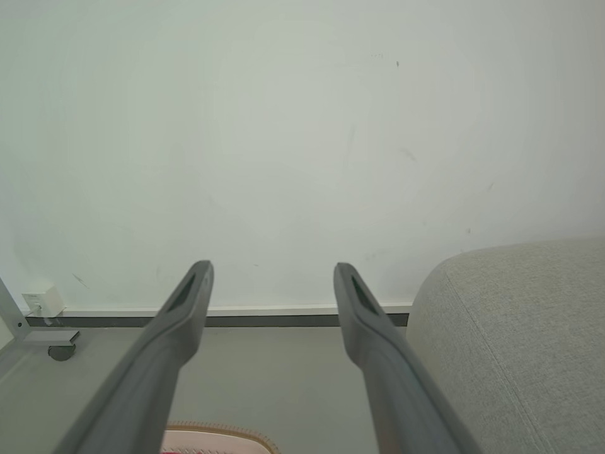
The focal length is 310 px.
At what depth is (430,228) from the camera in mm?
683

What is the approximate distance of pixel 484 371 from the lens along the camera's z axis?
11.59 inches

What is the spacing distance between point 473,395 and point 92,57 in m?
0.837

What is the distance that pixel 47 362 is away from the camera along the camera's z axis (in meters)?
0.771

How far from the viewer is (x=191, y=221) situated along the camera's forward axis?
28.61 inches

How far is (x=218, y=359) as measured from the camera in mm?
744

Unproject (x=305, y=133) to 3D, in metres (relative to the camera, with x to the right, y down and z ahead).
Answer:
(0.003, -0.185, 0.629)

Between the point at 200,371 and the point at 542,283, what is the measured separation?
698 millimetres

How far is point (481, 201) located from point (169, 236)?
0.706m

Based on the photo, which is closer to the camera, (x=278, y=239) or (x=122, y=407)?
(x=122, y=407)

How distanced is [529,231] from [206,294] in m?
0.757

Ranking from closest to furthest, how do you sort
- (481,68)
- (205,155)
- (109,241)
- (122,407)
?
(122,407), (481,68), (205,155), (109,241)

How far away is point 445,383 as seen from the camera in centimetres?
33.7

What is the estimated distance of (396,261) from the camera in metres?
0.721

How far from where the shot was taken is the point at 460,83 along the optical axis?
573mm

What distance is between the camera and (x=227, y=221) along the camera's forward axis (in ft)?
2.356

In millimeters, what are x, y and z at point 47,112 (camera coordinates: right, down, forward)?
(-573, -260, 653)

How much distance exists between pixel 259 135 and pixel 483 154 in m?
0.434

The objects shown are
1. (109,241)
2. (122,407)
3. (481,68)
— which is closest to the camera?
(122,407)

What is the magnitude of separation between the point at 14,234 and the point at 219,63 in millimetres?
765

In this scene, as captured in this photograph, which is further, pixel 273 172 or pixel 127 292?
pixel 127 292

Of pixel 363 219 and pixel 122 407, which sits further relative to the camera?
pixel 363 219

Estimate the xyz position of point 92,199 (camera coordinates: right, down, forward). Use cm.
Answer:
(-52.4, -7.0, 72.8)
